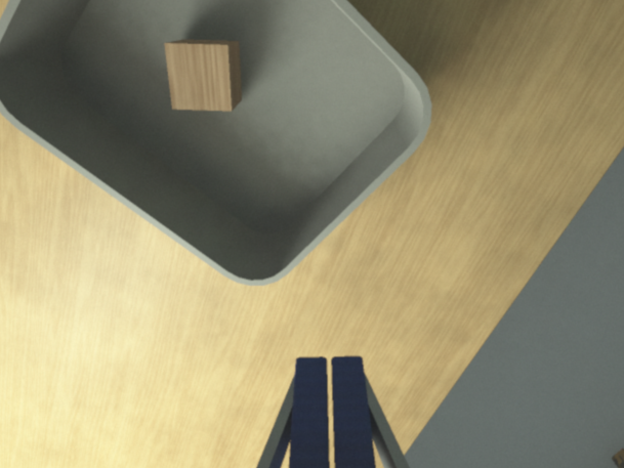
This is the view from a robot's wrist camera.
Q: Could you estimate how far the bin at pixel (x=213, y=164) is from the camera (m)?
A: Roughly 0.277 m from the viewpoint.
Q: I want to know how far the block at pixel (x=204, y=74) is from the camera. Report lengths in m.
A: Roughly 0.222 m from the viewpoint.
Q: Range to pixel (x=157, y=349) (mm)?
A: About 355 mm.
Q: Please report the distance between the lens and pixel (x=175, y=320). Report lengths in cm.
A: Approximately 34.0 cm.
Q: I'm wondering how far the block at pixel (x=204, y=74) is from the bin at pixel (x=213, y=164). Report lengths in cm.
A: 6.6 cm
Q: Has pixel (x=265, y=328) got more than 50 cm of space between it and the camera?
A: No
